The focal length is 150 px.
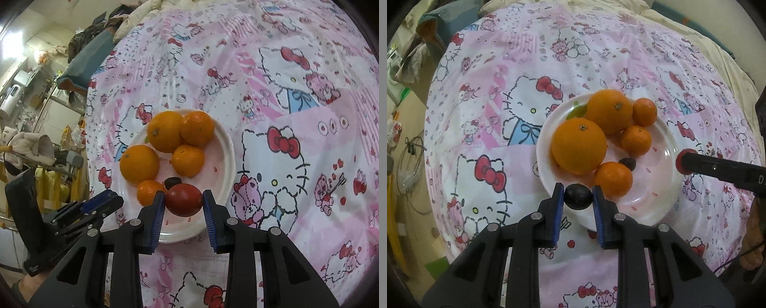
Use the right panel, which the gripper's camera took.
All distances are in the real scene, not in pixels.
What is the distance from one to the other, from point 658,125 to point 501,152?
0.750ft

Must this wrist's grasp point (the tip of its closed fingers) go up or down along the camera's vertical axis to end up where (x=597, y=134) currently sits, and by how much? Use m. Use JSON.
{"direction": "up", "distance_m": 0.053}

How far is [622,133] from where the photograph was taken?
20.2 cm

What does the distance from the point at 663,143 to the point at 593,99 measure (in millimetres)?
125

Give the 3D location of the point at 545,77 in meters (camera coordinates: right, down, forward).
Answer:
(-0.055, -0.129, 0.225)

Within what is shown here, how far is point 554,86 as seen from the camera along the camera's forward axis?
21.9cm

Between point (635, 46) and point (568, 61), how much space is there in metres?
0.23

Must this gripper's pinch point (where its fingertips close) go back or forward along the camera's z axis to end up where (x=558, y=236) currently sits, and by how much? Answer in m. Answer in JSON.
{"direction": "back", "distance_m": 0.061}

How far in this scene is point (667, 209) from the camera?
141 mm

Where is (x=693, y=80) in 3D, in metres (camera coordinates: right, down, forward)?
(0.328, -0.203, 0.278)

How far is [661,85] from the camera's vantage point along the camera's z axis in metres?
0.25

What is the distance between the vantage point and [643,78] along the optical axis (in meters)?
0.26

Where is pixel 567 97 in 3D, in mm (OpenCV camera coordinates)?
(-15, -85, 216)

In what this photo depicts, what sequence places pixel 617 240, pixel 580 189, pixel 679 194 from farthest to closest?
1. pixel 679 194
2. pixel 580 189
3. pixel 617 240

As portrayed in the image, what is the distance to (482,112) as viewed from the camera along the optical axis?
170 mm

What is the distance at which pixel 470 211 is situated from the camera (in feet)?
0.40

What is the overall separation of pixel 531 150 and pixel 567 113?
0.226 feet

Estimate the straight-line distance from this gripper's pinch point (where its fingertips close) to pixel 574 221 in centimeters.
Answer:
4.9

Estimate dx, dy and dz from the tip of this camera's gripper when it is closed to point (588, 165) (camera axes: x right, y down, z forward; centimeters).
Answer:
(1.2, -2.1, 1.9)

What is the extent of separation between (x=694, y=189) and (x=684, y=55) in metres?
0.55

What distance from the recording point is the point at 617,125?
17.8 centimetres

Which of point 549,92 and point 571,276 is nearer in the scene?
point 571,276

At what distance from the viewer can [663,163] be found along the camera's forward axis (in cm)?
18.8

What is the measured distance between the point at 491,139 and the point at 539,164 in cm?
7.7

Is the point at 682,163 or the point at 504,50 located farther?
the point at 504,50

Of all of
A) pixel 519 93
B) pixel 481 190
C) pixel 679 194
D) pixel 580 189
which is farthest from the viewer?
pixel 519 93

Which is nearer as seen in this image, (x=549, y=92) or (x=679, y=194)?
(x=679, y=194)
